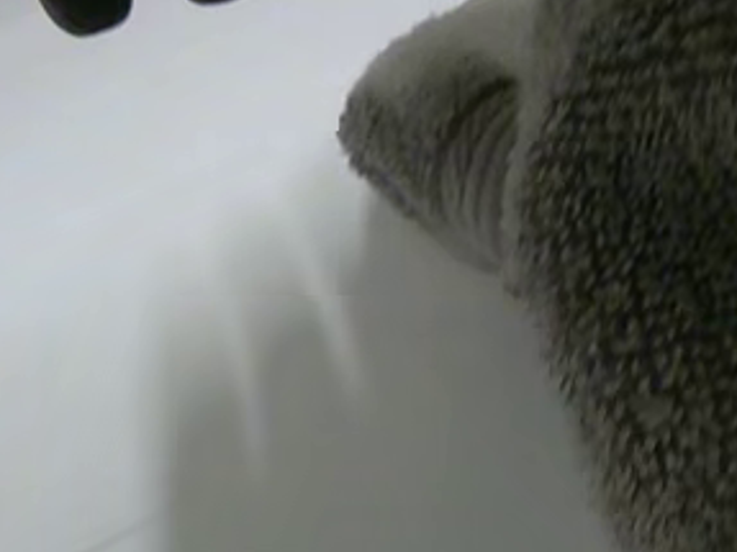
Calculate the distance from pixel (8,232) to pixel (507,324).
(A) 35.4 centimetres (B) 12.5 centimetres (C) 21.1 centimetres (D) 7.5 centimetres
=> (C) 21.1 centimetres
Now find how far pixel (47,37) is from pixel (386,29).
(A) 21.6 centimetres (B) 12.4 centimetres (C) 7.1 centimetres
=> (A) 21.6 centimetres
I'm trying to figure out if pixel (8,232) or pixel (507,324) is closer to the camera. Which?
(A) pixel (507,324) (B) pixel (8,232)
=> (A) pixel (507,324)
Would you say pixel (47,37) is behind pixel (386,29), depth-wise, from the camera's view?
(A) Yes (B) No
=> (A) Yes
